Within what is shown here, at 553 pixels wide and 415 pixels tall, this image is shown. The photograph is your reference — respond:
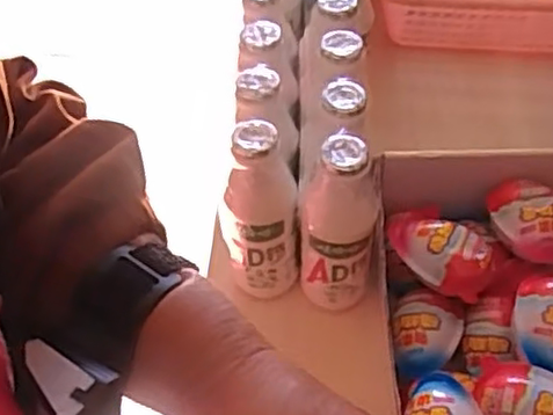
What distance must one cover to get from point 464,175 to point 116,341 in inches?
11.83

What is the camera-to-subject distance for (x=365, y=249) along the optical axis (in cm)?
50.6

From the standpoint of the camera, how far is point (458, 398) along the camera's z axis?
1.423ft

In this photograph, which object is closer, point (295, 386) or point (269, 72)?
point (295, 386)

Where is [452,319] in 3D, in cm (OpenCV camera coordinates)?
(11.6, 7.4, 49.7)

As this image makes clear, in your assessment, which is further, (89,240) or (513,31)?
(513,31)

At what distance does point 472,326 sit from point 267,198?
6.33 inches

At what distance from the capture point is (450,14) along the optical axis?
2.238ft

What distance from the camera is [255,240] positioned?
1.660ft

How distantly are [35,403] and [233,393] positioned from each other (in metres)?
0.082

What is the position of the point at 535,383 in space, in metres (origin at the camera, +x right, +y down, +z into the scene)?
(0.147, 0.100, 0.432)

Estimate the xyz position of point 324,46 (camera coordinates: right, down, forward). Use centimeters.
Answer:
(3.3, -11.2, 52.4)

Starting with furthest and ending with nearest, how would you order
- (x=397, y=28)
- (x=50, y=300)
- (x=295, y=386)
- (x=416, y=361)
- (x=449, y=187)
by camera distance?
(x=397, y=28)
(x=449, y=187)
(x=416, y=361)
(x=50, y=300)
(x=295, y=386)

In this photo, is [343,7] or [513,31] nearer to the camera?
[343,7]

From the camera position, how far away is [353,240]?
0.491 m

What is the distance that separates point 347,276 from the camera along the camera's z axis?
1.701 ft

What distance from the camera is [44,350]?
32.1 centimetres

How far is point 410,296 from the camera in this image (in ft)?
1.677

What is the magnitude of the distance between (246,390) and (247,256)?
22.8 centimetres

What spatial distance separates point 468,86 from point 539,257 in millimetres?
244

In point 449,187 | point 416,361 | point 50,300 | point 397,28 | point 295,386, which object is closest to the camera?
point 295,386

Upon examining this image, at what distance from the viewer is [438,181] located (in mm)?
536

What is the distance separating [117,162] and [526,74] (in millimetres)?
483
